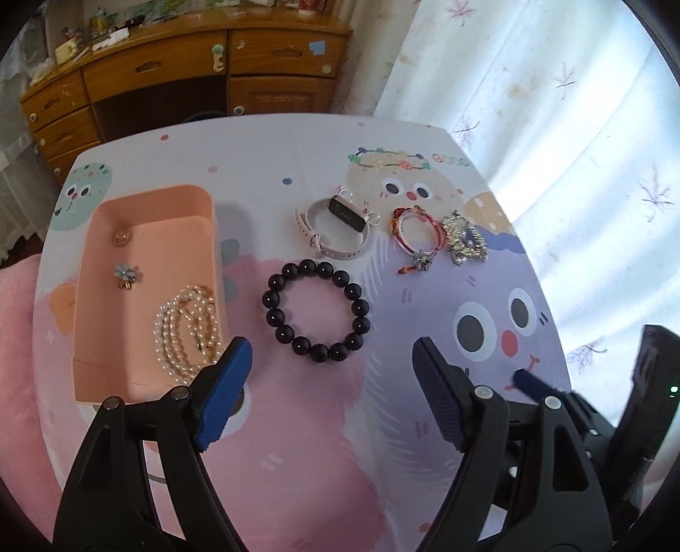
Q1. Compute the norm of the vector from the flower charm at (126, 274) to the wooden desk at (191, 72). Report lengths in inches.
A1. about 27.7in

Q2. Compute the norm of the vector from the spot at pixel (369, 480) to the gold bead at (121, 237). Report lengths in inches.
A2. about 12.8in

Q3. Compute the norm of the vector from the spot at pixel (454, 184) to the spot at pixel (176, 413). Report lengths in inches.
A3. about 16.2in

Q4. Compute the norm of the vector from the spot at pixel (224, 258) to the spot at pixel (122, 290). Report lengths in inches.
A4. about 4.2in

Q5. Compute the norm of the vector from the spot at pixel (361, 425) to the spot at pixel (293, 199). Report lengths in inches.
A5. about 9.0in

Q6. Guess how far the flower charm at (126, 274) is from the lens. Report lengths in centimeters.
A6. about 18.1cm

